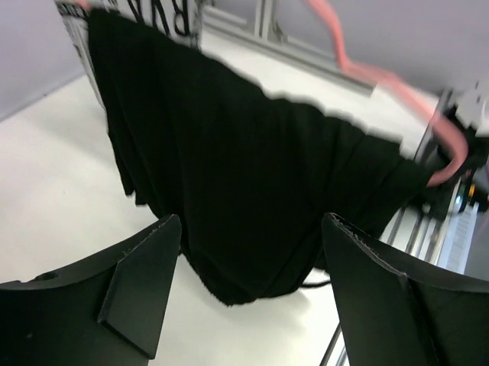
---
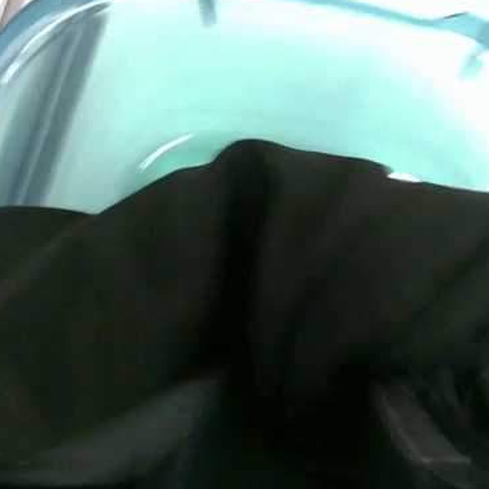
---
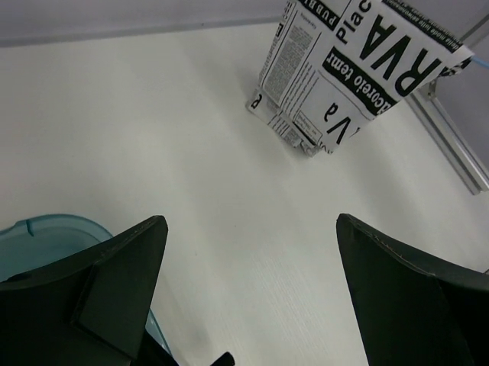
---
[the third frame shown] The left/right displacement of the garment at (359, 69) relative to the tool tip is 14 centimetres right.
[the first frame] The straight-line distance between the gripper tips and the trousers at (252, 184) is 5 centimetres.
